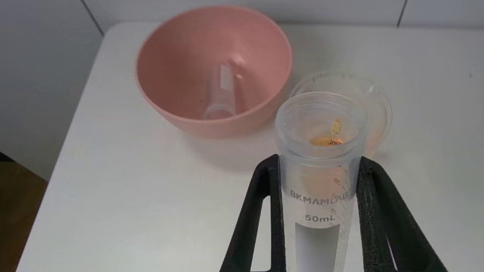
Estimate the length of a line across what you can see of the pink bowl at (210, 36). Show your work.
Actual size ≈ 14.7 cm
Opposite edges: (136, 71), (290, 71)
Size in pixels = 290 - 136 = 154 px
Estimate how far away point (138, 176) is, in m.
0.36
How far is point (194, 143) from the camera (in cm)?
37.5
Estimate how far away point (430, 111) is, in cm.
38.8
